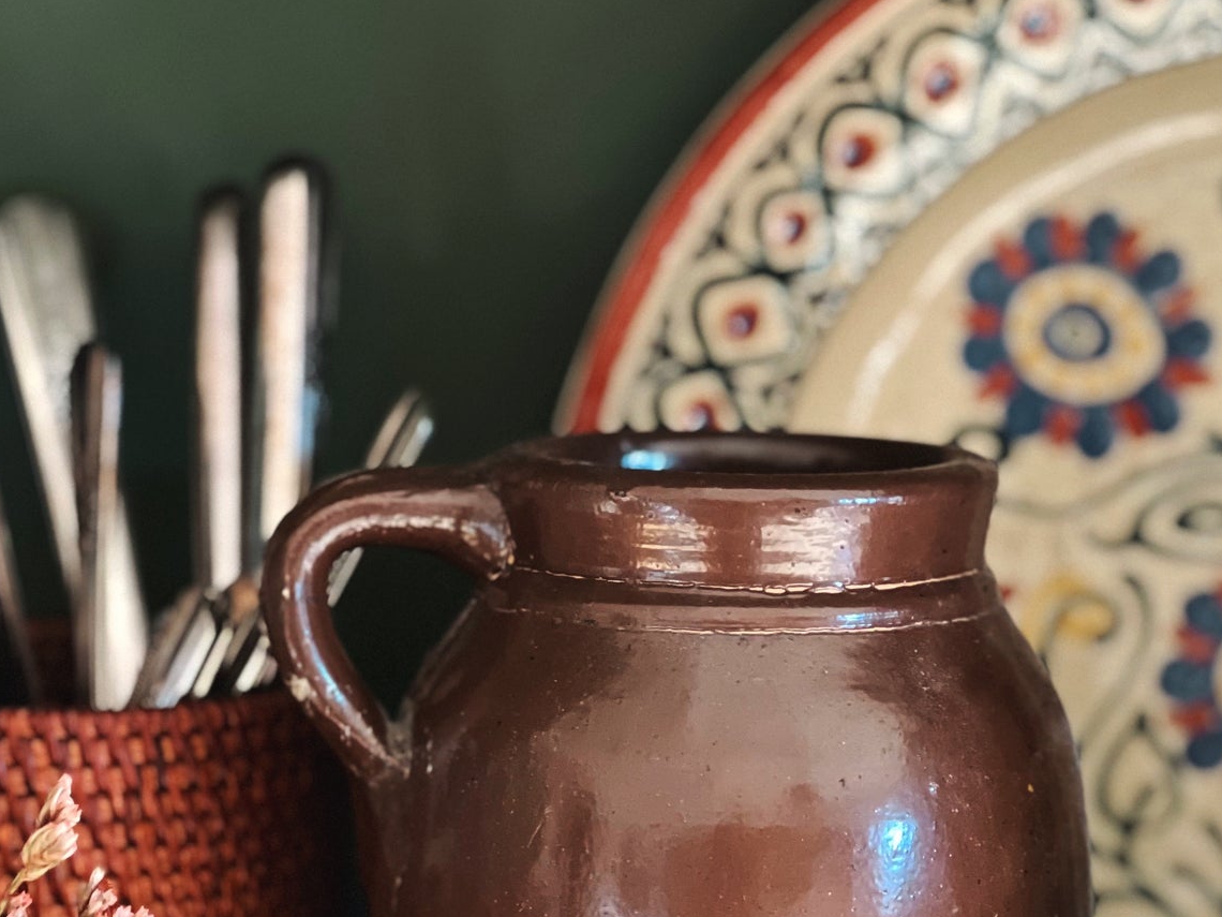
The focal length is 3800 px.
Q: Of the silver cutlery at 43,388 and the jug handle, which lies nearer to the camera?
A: the jug handle
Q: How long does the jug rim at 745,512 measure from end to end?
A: about 9 cm
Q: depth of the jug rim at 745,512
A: about 68 cm
